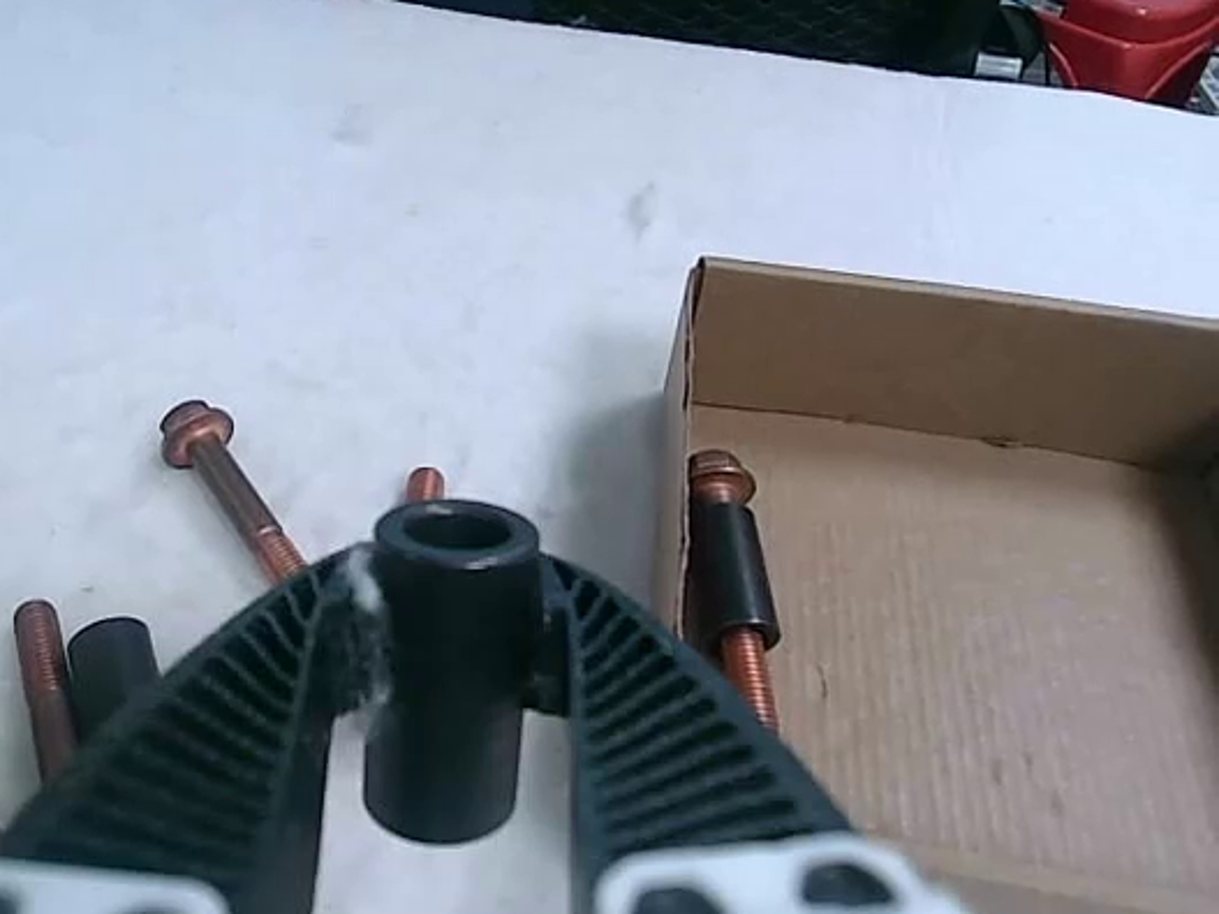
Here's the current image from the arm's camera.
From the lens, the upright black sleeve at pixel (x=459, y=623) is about 11.6 cm away.
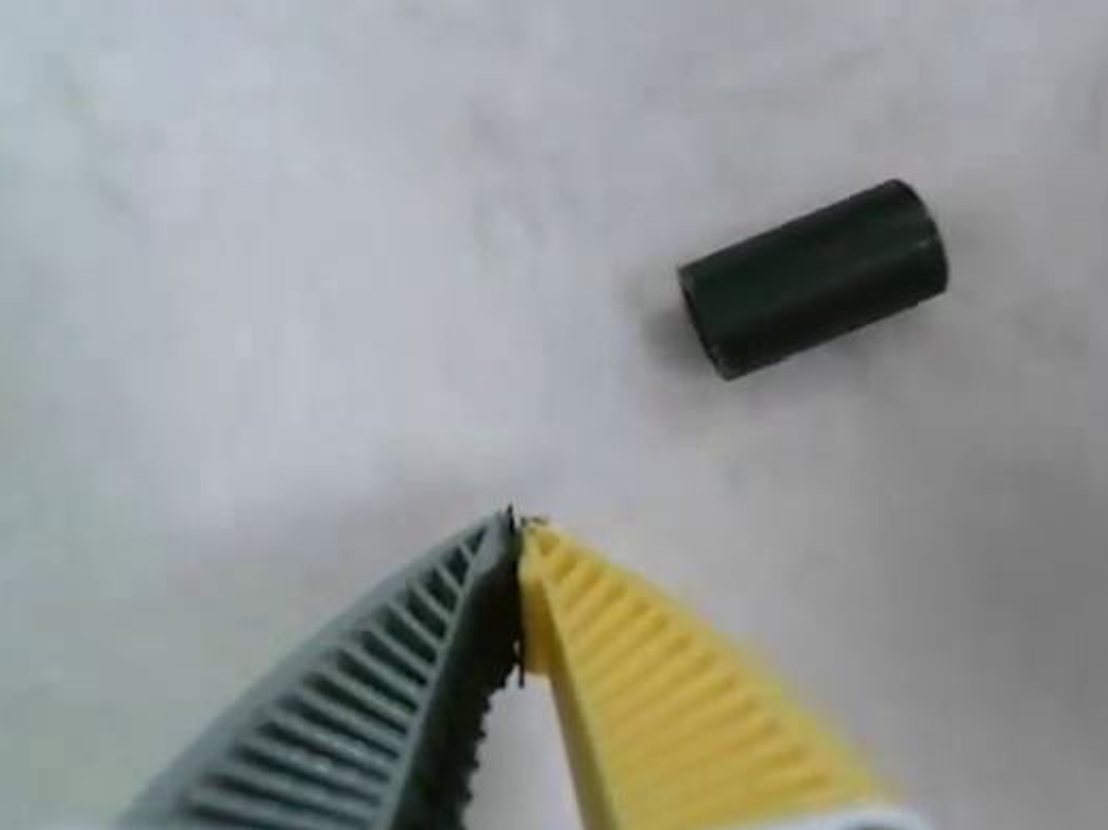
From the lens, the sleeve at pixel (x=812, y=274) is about 13.3 cm away.
